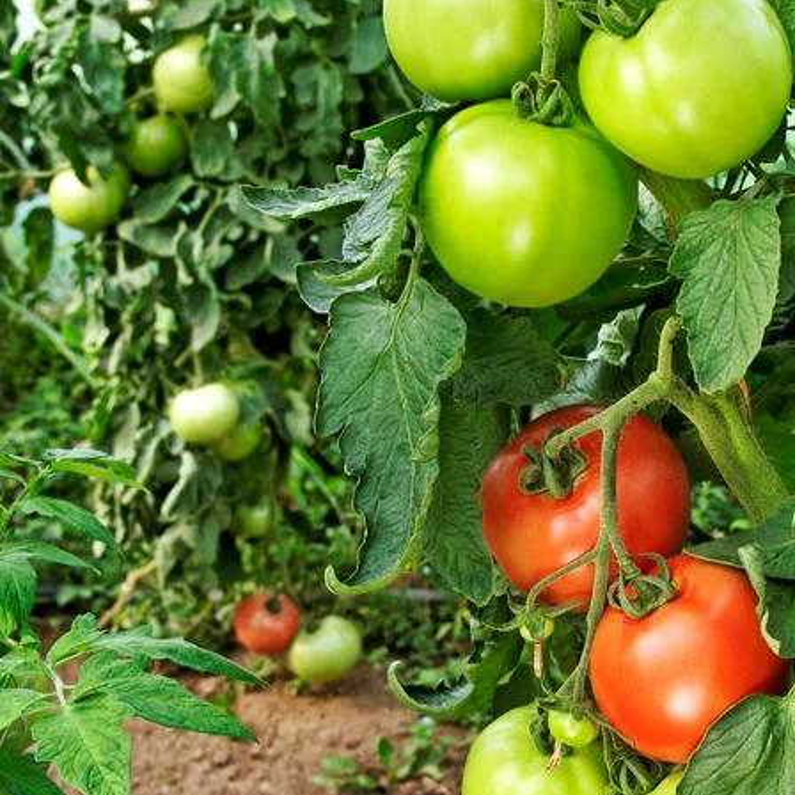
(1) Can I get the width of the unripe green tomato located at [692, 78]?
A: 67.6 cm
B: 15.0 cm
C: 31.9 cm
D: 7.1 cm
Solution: D: 7.1 cm
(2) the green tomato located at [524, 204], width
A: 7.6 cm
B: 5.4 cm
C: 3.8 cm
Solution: A: 7.6 cm
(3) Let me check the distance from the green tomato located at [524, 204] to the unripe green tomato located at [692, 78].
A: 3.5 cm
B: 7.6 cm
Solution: B: 7.6 cm
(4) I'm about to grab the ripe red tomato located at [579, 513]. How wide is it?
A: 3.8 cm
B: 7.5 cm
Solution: B: 7.5 cm
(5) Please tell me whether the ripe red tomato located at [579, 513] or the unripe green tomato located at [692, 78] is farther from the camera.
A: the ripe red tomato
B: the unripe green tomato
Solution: A: the ripe red tomato
